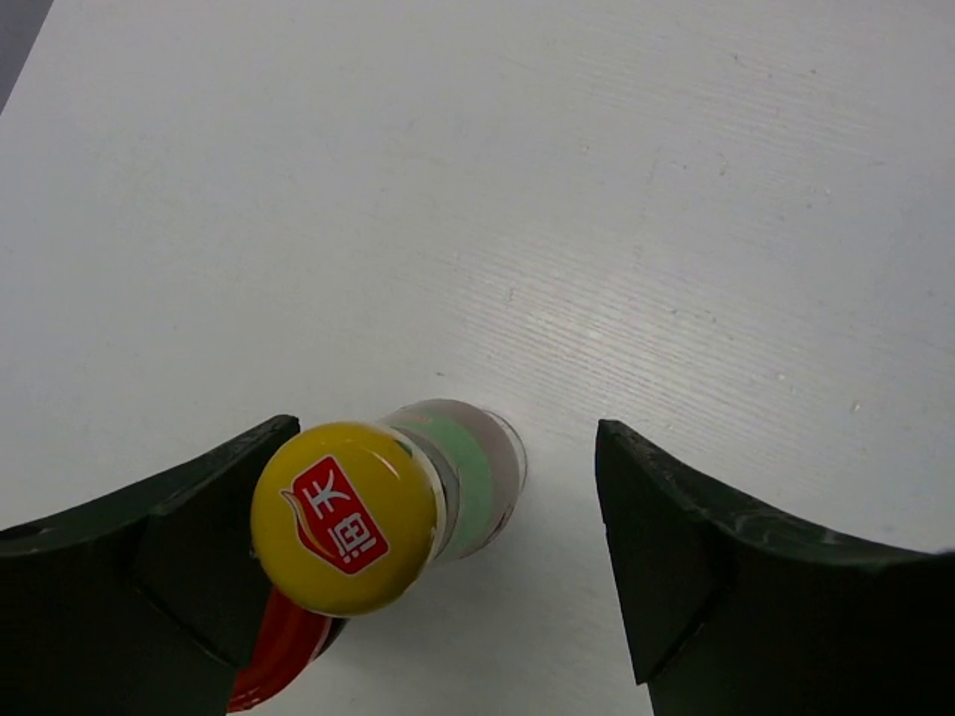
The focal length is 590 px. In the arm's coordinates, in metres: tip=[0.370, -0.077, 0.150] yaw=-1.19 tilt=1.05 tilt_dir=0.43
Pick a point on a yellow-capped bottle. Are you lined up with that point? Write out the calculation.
Yellow-capped bottle: at (360, 503)
Going straight down, the gripper lands at: (445, 429)
Offset right in the image ~ -0.008 m
Offset up in the image ~ -0.014 m
Image right, in the arm's axes = (cos(yaw), sin(yaw)) = (cos(-1.19), sin(-1.19)) = (0.372, -0.928)
Image up, in the arm's axes = (-sin(yaw), cos(yaw)) = (0.928, 0.372)
Move = offset right * image right + offset up * image up = -0.008 * (0.372, -0.928) + (-0.014) * (0.928, 0.372) = (-0.016, 0.002) m
Target = tip + move = (0.370, -0.077) + (-0.016, 0.002) = (0.354, -0.075) m
Distance to move = sqrt((-0.016)**2 + 0.002**2) = 0.016 m
Lined up (within 0.02 m)? 0.016 < 0.02, so yes
